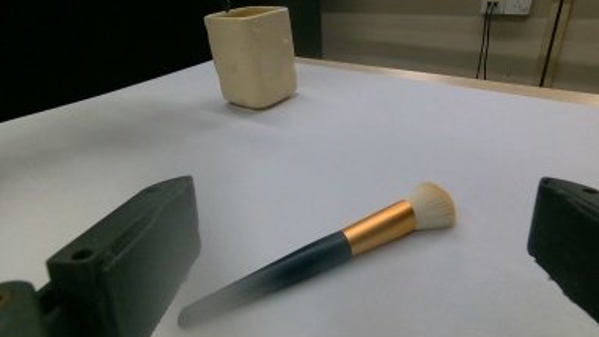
- Find the real distance, not the image one, between the cup at pixel (249, 32) and the makeup brush at pixel (425, 211). A rough figure will do.
- About 28 cm, straight-line.
- Check whether the cup measures more than 7.1 cm from side to side.
- Yep
- The gold ferrule: how wide? A rough figure will do.
- Just about 2 cm.
